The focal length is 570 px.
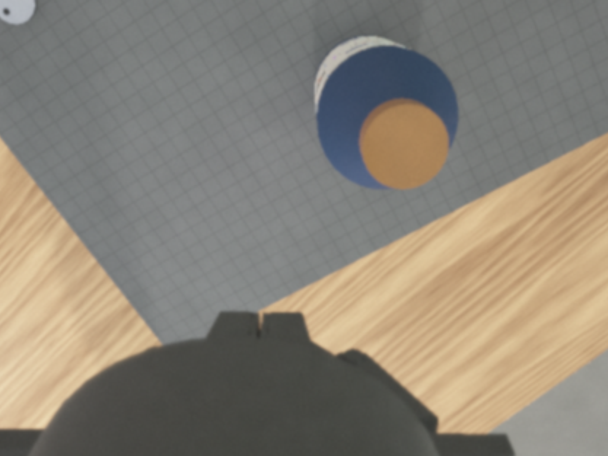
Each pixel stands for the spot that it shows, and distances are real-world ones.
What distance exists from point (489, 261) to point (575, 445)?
121.8 centimetres

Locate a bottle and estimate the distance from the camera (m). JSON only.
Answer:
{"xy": [394, 127], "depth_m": 0.197}

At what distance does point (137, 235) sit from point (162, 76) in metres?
0.107

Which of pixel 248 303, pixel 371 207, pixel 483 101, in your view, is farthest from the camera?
pixel 248 303

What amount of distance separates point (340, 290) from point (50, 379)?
0.232 metres

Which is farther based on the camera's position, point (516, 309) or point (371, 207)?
point (516, 309)

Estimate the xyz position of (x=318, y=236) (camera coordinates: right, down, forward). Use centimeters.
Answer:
(1.0, 0.6, 38.5)

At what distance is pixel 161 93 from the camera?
1.156 ft

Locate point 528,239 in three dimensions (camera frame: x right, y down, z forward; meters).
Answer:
(0.153, 0.008, 0.386)

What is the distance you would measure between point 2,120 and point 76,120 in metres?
0.047

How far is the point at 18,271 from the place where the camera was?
39.8cm

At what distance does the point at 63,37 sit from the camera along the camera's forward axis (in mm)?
341

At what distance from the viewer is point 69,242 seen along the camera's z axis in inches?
15.33

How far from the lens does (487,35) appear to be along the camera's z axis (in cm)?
33.9

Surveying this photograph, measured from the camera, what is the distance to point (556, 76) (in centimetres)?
34.7

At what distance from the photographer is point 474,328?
16.18 inches

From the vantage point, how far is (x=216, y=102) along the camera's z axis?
0.354m
